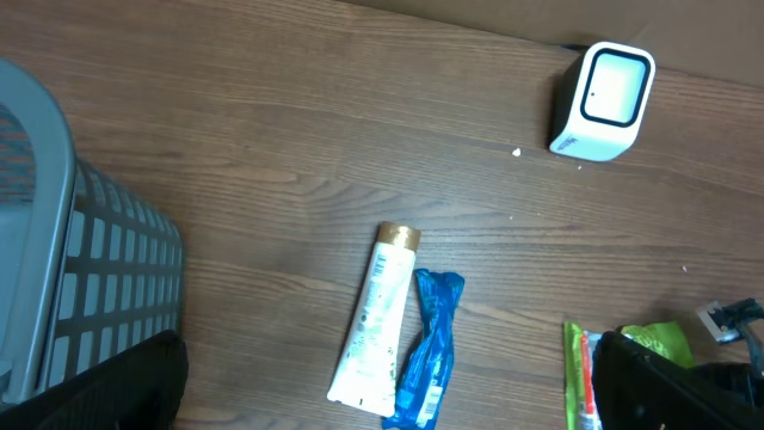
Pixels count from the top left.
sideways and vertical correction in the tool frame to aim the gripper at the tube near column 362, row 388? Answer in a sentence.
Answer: Aligning the claw with the tube near column 362, row 388 in the gripper frame takes 24 millimeters left and 292 millimeters down.
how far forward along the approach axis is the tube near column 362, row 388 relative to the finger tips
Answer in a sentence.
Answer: Along the gripper's pointing direction, the tube lies ahead of the fingertips by 233 millimeters.
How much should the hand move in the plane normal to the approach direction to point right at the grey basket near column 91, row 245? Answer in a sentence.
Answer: The in-plane displacement from the gripper axis to the grey basket near column 91, row 245 amounts to 183 millimeters left and 50 millimeters down.
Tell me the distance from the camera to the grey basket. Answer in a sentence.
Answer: The grey basket appears at a camera distance of 241 millimeters.
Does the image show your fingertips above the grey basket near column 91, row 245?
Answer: No.
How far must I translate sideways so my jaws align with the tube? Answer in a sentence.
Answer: Laterally, the tube lies away from the gripper tips by 24 millimeters left.
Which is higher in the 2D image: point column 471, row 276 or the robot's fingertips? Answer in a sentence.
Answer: In the 2D image, point column 471, row 276 appears higher than the robot's fingertips.
